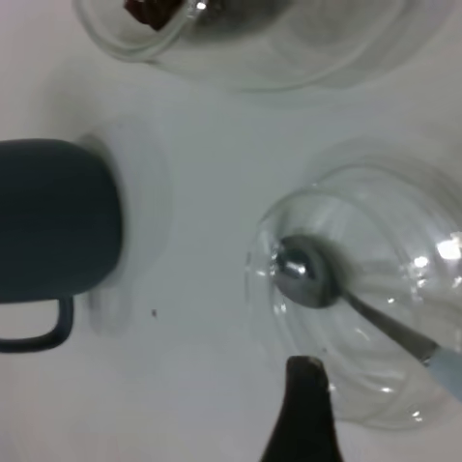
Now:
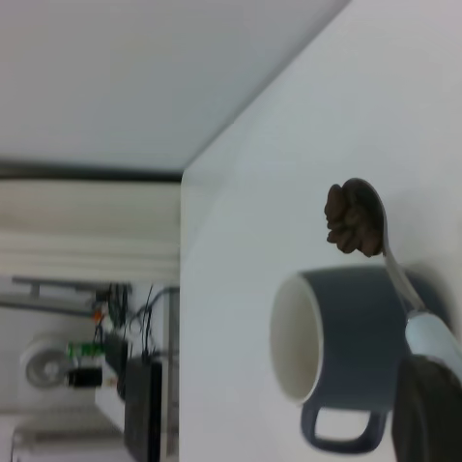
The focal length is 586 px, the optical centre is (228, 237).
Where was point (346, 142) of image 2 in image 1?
[17, 15]
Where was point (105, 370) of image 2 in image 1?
out of view
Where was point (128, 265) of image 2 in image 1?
out of view
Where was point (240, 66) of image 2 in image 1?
out of view
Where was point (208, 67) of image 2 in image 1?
out of view
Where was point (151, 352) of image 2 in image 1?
out of view
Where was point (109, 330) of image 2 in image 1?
out of view
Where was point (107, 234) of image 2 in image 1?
out of view
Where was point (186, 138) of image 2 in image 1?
out of view
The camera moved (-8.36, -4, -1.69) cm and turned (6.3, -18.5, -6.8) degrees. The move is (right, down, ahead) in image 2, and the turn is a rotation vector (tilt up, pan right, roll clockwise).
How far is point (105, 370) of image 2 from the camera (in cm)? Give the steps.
Match in image 1: out of view, so can't triangulate
Depth ≈ 222.2 cm
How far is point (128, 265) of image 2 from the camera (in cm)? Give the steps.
Match in image 1: out of view, so can't triangulate
Depth ≈ 96.4 cm
